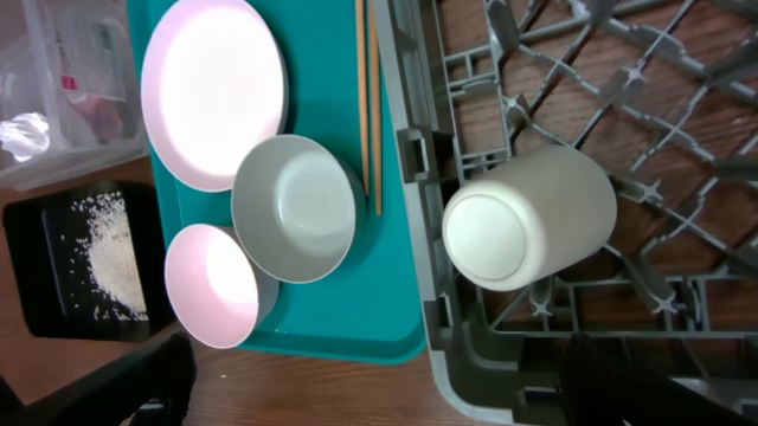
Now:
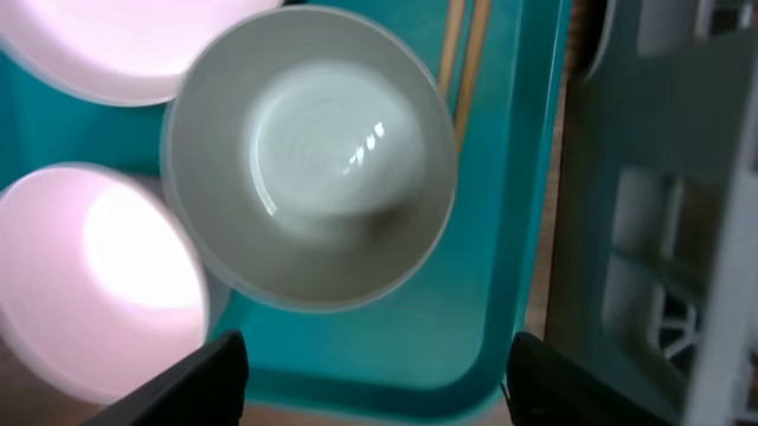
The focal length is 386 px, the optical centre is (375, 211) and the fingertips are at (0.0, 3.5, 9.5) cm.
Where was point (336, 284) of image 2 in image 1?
[313, 270]
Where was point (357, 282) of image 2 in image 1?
[320, 267]
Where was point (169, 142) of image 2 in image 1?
[231, 208]
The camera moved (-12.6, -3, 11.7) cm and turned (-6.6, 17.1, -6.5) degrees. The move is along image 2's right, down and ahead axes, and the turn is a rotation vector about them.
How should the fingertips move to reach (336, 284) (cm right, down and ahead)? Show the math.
Match in image 1: (313, 270)
Lens distortion: small
Without the rotation = (313, 270) rotated by (6.6, -17.1, 6.5) degrees = (182, 214)
Parallax in x = 182 − 336 = -154 px
Pixels from centre = 182 − 375 = -193 px
Depth = (focal length × move right − pixels from centre × move ahead) ÷ parallax = (386 × (-12.6) − (-193) × 11.7) ÷ (-154) = (-4863.6 − (-2258.1)) ÷ (-154) = -2605.5 ÷ (-154) = 16.9 cm
Right of the camera = (x − centre x) × depth ÷ focal length = (336 − 375) × 16.9 ÷ 386 = -1.7 cm
Down from the camera = (y − centre y) × depth ÷ focal length = (284 − 211) × 16.9 ÷ 386 = 3.2 cm
Offset = (right, down, depth) − fingertips = (-1.7, 3.2, 16.9) − (0.0, 3.5, 9.5) = (-1.7, -0.3, 7.4) cm
Would the fingertips close on that exact spot? no
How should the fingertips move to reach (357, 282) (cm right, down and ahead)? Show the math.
Match in image 1: (320, 267)
Lens distortion: small
Without the rotation = (320, 267) rotated by (6.6, -17.1, 6.5) degrees = (190, 211)
Parallax in x = 190 − 357 = -167 px
Pixels from centre = 190 − 375 = -185 px
Depth = (focal length × move right − pixels from centre × move ahead) ÷ parallax = (386 × (-12.6) − (-185) × 11.7) ÷ (-167) = (-4863.6 − (-2164.5)) ÷ (-167) = -2699.1 ÷ (-167) = 16.2 cm
Right of the camera = (x − centre x) × depth ÷ focal length = (357 − 375) × 16.2 ÷ 386 = -0.8 cm
Down from the camera = (y − centre y) × depth ÷ focal length = (282 − 211) × 16.2 ÷ 386 = 3.0 cm
Offset = (right, down, depth) − fingertips = (-0.8, 3.0, 16.2) − (0.0, 3.5, 9.5) = (-0.8, -0.5, 6.7) cm
Would the fingertips close on that exact spot? no
